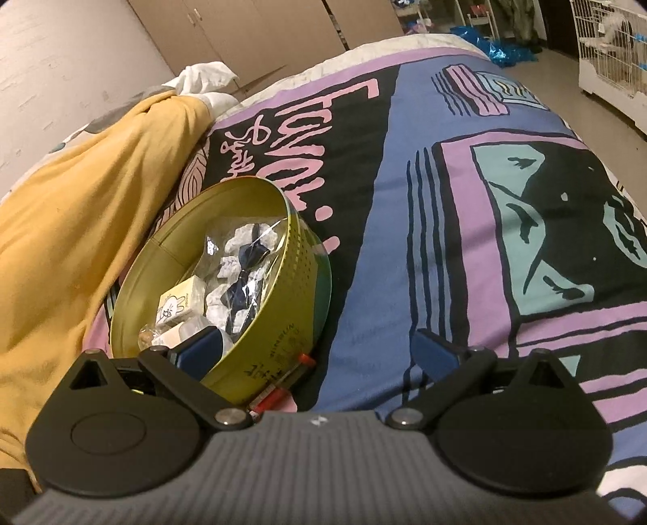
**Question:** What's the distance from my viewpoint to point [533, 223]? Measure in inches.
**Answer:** 8.6 in

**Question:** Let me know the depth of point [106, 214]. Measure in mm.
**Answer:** 478 mm

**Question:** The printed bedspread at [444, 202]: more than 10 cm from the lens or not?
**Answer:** yes

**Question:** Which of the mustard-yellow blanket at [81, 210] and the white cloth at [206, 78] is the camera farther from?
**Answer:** the white cloth

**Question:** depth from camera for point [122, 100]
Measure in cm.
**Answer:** 138.6 cm

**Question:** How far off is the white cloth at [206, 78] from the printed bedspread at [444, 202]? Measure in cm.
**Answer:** 105.1 cm

